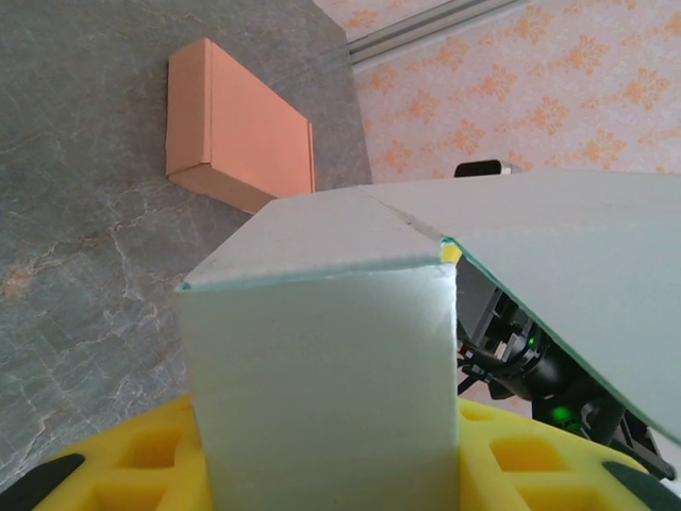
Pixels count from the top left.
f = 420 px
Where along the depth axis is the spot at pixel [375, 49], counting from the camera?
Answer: The camera sees the spot at pixel [375, 49] at a depth of 0.733 meters.
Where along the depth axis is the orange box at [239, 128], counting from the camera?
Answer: The camera sees the orange box at [239, 128] at a depth of 0.330 meters.
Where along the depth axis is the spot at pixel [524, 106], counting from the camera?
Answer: The camera sees the spot at pixel [524, 106] at a depth of 0.646 meters.
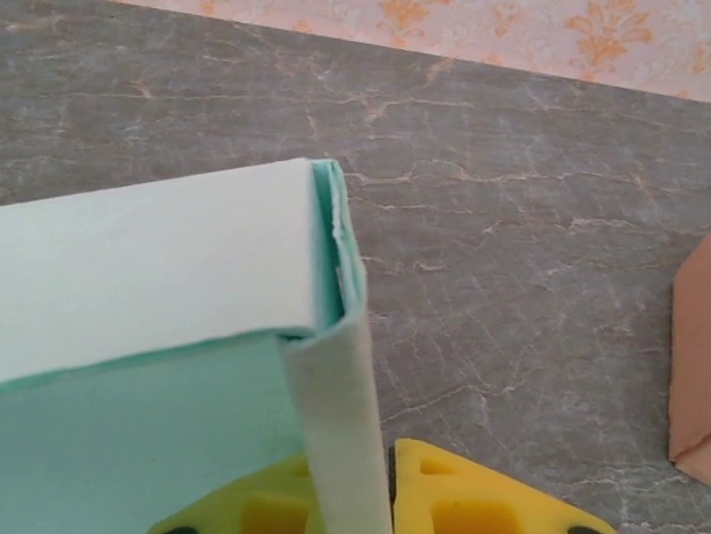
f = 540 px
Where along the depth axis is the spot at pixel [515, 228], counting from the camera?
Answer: The camera sees the spot at pixel [515, 228] at a depth of 0.279 meters.
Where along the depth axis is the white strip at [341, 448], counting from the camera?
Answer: The camera sees the white strip at [341, 448] at a depth of 0.052 meters.
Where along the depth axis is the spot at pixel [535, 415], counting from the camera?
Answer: The camera sees the spot at pixel [535, 415] at a depth of 0.212 meters.
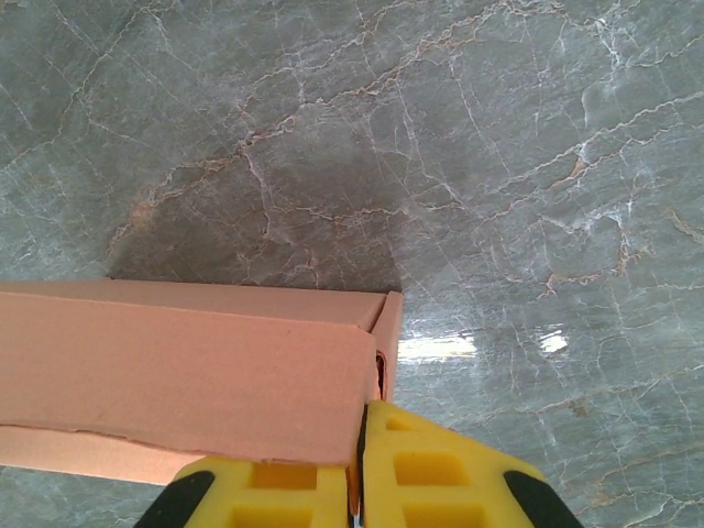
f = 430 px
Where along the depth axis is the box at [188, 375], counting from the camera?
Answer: The camera sees the box at [188, 375] at a depth of 0.083 meters.
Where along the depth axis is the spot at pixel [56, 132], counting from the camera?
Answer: The camera sees the spot at pixel [56, 132] at a depth of 0.194 meters.
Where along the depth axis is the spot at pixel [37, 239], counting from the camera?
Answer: The camera sees the spot at pixel [37, 239] at a depth of 0.216 meters.
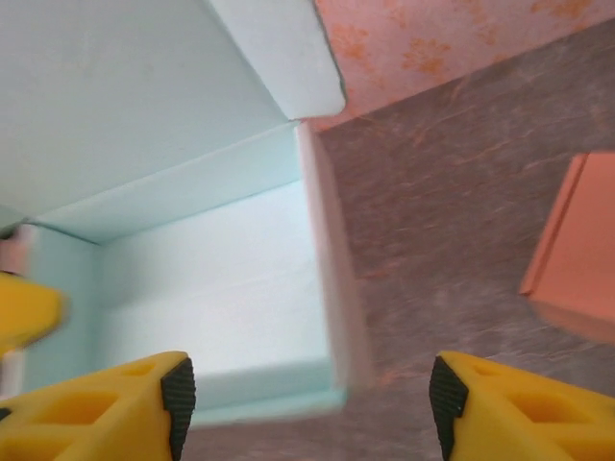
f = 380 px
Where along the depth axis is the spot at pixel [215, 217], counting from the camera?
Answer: The camera sees the spot at pixel [215, 217] at a depth of 0.194 meters.
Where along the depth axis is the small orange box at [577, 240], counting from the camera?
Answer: The camera sees the small orange box at [577, 240] at a depth of 0.213 meters.
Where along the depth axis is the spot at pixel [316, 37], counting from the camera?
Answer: The camera sees the spot at pixel [316, 37] at a depth of 0.103 meters.
